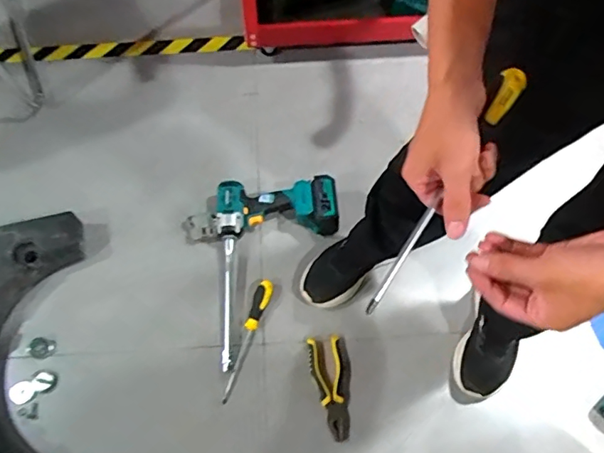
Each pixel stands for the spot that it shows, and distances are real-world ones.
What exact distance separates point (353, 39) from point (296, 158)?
1.150 feet

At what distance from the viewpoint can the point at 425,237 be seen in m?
0.927

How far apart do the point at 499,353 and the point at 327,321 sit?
0.323 m

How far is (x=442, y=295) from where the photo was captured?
1.007 metres

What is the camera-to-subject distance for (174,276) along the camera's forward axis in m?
1.047

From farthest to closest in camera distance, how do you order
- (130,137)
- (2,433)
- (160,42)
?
1. (160,42)
2. (130,137)
3. (2,433)

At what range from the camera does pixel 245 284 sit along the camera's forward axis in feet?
3.425

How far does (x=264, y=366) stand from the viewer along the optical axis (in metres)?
0.958

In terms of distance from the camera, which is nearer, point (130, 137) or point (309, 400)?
point (309, 400)

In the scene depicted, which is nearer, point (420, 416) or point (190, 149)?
point (420, 416)

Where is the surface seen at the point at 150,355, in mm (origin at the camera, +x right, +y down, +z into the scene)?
(-300, 256, 978)

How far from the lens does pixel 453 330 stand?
3.231ft

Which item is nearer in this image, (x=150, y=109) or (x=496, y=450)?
(x=496, y=450)

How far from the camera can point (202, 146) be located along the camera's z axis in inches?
46.65

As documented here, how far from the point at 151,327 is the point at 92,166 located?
0.397 meters

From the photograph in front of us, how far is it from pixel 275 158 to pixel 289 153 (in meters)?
0.035

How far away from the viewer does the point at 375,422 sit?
3.001 feet

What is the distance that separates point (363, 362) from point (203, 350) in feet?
1.035

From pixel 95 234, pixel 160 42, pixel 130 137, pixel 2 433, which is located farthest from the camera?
pixel 160 42

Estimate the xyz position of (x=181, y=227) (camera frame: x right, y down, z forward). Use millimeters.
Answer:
(-265, 4, 1105)

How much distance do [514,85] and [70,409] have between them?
0.903m

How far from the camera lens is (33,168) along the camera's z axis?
1117 mm

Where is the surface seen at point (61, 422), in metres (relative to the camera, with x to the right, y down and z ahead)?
(-0.444, 0.362, 0.902)
